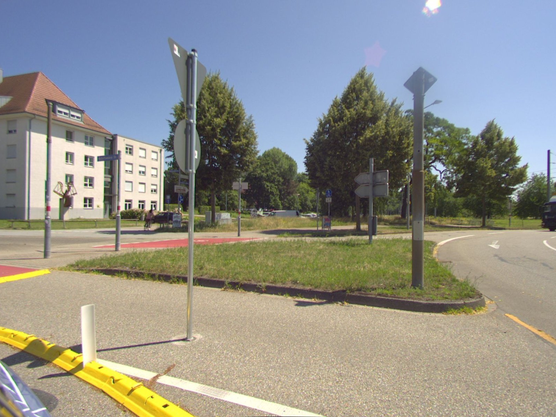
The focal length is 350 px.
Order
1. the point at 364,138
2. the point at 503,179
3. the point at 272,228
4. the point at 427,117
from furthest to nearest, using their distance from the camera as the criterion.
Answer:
the point at 503,179, the point at 272,228, the point at 364,138, the point at 427,117

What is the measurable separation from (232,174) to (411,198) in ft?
49.2

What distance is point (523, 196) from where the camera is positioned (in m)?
72.7

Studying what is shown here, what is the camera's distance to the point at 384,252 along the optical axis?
11.1 metres

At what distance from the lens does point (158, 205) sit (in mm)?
59775

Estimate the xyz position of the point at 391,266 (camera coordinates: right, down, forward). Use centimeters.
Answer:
(274, 135, 830)

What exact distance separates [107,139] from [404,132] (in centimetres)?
4222

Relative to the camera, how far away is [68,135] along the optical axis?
4507cm

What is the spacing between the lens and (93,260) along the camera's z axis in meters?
9.51

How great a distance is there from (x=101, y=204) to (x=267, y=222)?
2878 centimetres

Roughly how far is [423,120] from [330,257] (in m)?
5.08

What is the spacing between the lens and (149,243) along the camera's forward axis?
16822 millimetres

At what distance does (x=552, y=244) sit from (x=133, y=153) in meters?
52.9

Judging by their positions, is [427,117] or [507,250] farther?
[507,250]

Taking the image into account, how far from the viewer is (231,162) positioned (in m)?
26.3

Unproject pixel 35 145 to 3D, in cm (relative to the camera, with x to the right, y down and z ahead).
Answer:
(-2730, -688, 3979)

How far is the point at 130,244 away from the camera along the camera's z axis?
16442 mm

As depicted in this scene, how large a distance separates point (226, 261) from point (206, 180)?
20.2m

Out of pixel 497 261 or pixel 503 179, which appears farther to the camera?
pixel 503 179

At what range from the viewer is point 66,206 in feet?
130

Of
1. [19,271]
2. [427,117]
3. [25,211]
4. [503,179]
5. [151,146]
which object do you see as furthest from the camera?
[151,146]

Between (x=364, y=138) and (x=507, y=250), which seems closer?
(x=507, y=250)

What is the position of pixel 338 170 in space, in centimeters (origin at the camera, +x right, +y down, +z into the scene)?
(423, -261, 2405)
